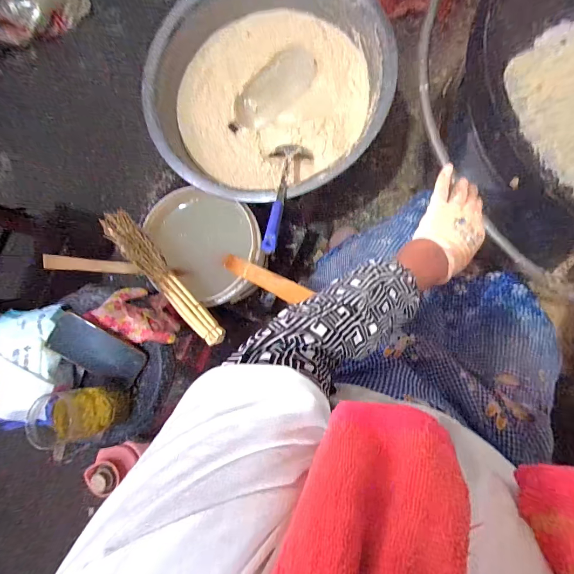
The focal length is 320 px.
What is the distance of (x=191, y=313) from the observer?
2.009 ft

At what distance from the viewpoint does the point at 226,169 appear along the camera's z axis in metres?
0.761

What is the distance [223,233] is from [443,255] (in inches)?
19.53

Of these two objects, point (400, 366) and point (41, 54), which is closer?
point (400, 366)

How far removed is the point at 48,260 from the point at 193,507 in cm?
60.0

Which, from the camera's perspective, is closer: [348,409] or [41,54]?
[348,409]

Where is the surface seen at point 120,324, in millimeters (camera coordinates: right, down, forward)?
(-302, 68, 582)

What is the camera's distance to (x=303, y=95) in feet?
2.491

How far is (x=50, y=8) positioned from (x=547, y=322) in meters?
1.806

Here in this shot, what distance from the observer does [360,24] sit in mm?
702

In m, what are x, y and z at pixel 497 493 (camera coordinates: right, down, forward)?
(0.147, 0.144, 0.225)

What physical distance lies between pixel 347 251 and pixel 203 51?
0.627 m

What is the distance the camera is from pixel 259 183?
0.747 metres

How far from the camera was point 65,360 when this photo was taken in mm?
575

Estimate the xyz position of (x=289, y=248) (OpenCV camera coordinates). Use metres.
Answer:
(0.007, -0.105, 0.887)

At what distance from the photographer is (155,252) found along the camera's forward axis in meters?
0.646

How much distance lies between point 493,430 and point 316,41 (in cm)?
84.9

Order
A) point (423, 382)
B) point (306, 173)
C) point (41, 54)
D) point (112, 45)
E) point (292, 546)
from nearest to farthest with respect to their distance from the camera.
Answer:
point (292, 546)
point (423, 382)
point (306, 173)
point (41, 54)
point (112, 45)

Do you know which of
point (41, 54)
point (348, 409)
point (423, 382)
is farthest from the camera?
point (41, 54)

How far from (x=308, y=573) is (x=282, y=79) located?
0.859 m

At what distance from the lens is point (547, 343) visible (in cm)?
52.7

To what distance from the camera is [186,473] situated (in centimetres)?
16.8

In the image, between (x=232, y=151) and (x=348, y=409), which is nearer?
(x=348, y=409)
